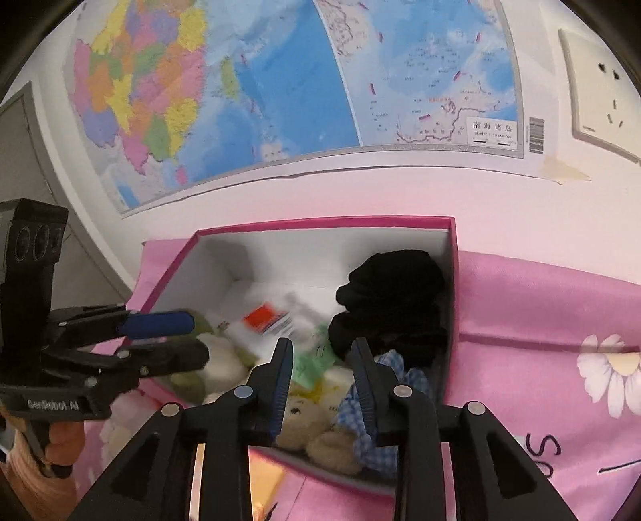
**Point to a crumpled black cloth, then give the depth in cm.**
(393, 304), 19 cm

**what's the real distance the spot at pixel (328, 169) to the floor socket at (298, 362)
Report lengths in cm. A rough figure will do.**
I don't see any floor socket in this image.

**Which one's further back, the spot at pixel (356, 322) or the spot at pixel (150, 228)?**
the spot at pixel (150, 228)

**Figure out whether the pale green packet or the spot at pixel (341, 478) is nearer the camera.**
the spot at pixel (341, 478)

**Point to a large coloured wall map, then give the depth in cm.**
(256, 88), 17 cm

